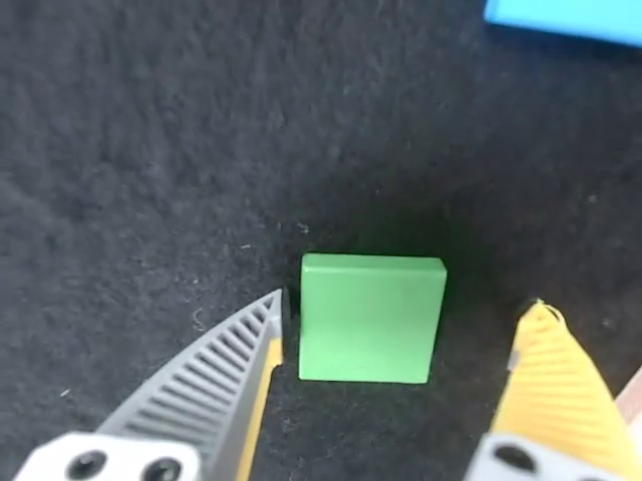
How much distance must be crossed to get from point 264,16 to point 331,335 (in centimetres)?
7.5

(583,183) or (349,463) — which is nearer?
(583,183)

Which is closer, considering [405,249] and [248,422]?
[248,422]

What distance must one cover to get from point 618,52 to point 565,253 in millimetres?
47

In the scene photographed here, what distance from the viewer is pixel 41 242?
0.378 feet

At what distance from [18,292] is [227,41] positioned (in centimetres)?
8.6

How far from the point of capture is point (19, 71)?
97 mm

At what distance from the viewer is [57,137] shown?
0.10 m

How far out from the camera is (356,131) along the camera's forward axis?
0.10 m

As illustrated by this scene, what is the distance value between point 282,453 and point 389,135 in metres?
0.11

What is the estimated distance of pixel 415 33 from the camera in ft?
0.31

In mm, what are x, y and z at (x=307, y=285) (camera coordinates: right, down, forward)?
(-1, 12, 110)

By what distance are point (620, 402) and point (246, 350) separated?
11.5 cm

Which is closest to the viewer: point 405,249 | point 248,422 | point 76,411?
point 248,422

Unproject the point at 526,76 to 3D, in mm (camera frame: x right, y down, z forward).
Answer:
(46, -34, 97)

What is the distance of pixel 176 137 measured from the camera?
103mm

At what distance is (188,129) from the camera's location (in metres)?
0.10

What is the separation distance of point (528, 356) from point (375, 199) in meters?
0.05

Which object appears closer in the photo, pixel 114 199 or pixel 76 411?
pixel 114 199

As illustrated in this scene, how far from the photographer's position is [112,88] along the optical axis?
0.10m

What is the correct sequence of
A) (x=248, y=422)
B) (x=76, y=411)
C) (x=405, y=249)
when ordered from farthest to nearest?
(x=76, y=411) → (x=405, y=249) → (x=248, y=422)

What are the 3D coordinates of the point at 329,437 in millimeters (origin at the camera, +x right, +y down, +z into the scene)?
(6, 64, 146)

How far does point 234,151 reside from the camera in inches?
4.12
